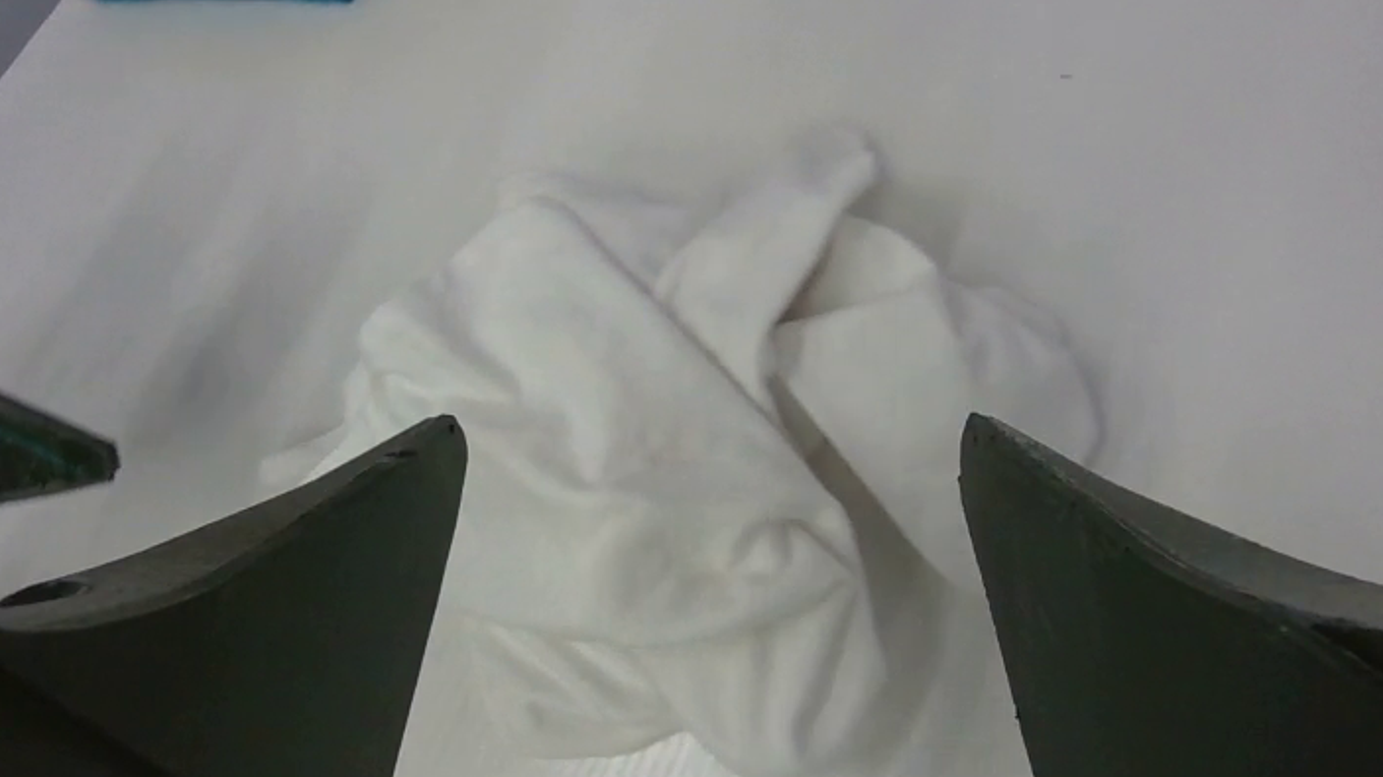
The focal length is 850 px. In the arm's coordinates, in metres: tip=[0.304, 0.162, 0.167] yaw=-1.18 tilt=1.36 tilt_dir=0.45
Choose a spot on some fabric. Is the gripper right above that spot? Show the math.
Fabric: at (661, 355)
Going straight down, the gripper lands at: (824, 558)
Error right in the picture ≈ -0.044 m
Error up in the picture ≈ 0.063 m
Picture right, in the arm's axes = (cos(yaw), sin(yaw)) = (cos(-1.18), sin(-1.18)) = (0.381, -0.925)
Picture up, in the arm's axes = (-sin(yaw), cos(yaw)) = (0.925, 0.381)
Move = error right · picture right + error up · picture up = -0.044 · (0.381, -0.925) + 0.063 · (0.925, 0.381) = (0.042, 0.065) m
Goal = tip + move = (0.304, 0.162) + (0.042, 0.065) = (0.346, 0.227) m
Distance to move = √(0.042² + 0.065²) = 0.077 m
Lined up (within 0.02 m)? 0.077 ≥ 0.02, so no
